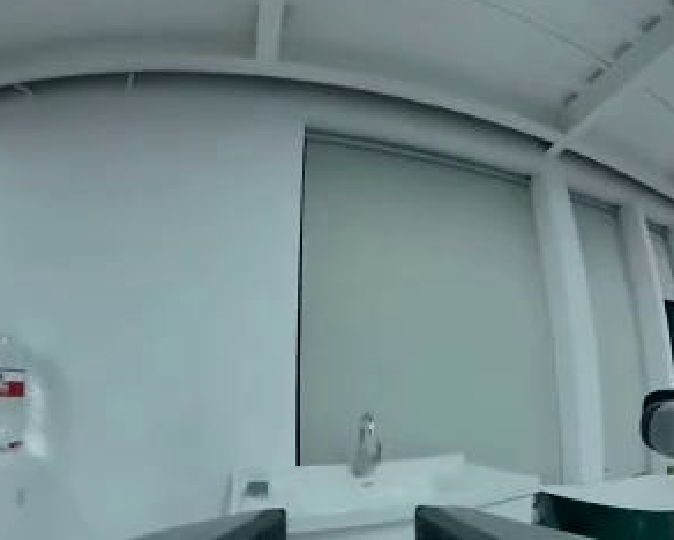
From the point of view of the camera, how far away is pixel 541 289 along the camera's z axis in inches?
80.79

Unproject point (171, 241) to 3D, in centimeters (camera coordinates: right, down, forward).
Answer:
(-72.7, -14.3, 149.8)

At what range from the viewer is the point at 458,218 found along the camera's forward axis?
2076 millimetres

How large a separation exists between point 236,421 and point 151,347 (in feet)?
1.518

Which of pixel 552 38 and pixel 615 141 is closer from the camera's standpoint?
pixel 552 38

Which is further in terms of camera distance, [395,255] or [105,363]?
[395,255]

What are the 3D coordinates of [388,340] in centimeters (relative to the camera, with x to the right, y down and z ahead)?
(25.5, 34.4, 167.4)

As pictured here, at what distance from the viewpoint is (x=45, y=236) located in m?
1.380

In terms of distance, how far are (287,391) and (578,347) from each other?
1.715 m

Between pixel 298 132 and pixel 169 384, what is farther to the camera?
pixel 298 132

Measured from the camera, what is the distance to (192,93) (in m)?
1.813

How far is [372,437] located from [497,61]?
217.2cm

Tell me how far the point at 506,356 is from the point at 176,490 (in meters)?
1.788

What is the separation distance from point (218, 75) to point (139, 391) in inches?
67.73

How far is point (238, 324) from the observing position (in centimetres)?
143.2

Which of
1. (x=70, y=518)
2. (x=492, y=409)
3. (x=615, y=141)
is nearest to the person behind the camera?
(x=70, y=518)

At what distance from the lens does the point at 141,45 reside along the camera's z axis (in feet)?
5.438

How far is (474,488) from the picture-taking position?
91.6 cm

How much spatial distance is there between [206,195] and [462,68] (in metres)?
1.626

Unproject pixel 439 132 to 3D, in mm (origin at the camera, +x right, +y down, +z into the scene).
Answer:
(613, -860, 2080)

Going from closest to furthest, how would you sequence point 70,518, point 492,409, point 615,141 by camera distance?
point 70,518
point 492,409
point 615,141

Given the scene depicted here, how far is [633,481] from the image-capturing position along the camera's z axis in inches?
54.30

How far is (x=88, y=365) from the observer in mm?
1230
